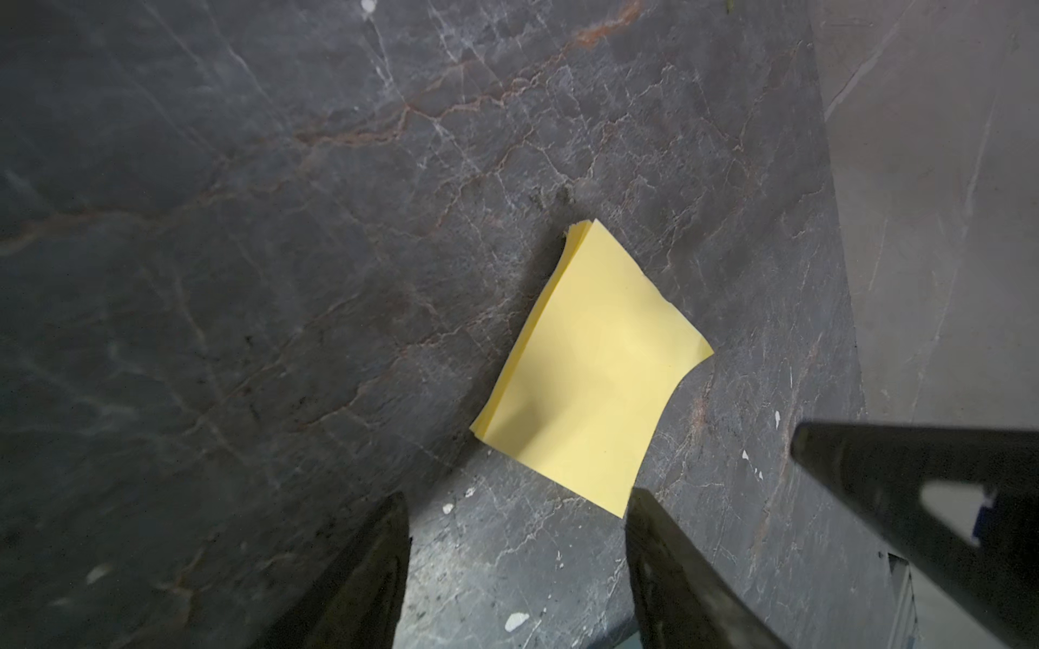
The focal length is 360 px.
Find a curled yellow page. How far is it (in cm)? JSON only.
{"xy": [607, 348], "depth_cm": 12.6}
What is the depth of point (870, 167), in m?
0.339
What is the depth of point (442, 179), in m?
0.104
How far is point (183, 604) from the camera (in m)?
0.071
